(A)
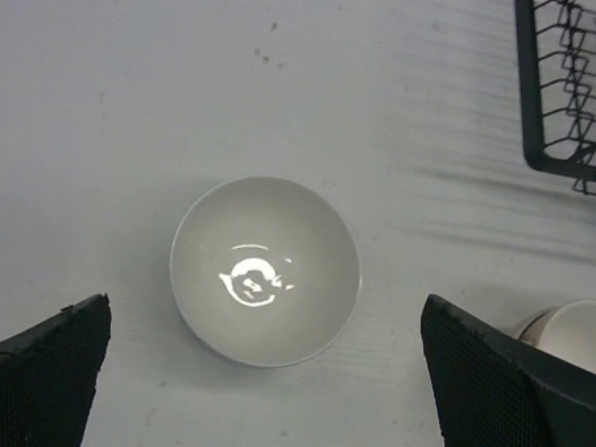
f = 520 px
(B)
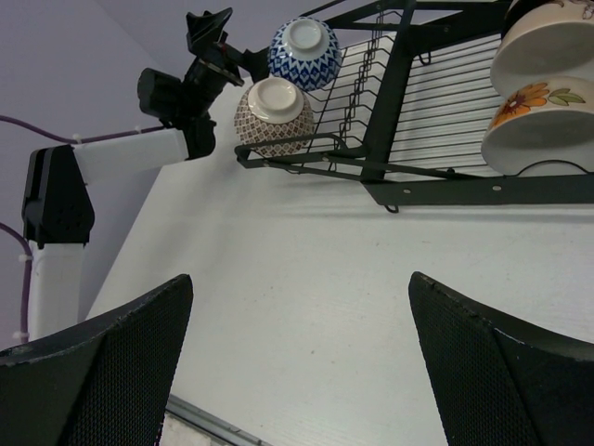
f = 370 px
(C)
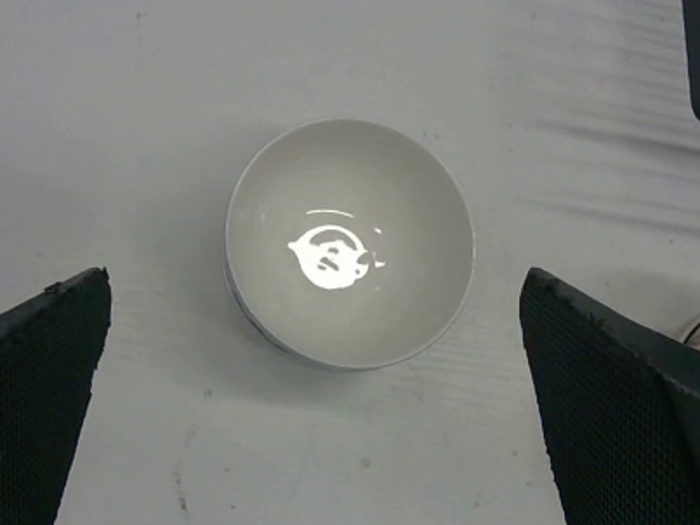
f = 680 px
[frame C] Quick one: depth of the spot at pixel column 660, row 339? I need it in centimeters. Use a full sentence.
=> The depth of the spot at pixel column 660, row 339 is 10.1 cm.
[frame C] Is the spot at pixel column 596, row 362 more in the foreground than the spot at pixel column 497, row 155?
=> Yes
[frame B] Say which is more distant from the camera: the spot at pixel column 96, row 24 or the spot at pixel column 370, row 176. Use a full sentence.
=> Comparing the spot at pixel column 96, row 24 with the spot at pixel column 370, row 176, the object at greater depth is the spot at pixel column 96, row 24.
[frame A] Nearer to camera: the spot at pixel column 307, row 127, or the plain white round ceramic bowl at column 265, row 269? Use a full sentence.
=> From the camera's viewpoint, the closer of the spot at pixel column 307, row 127 and the plain white round ceramic bowl at column 265, row 269 is the plain white round ceramic bowl at column 265, row 269.
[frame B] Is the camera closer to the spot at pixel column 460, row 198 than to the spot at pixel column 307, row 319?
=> Yes
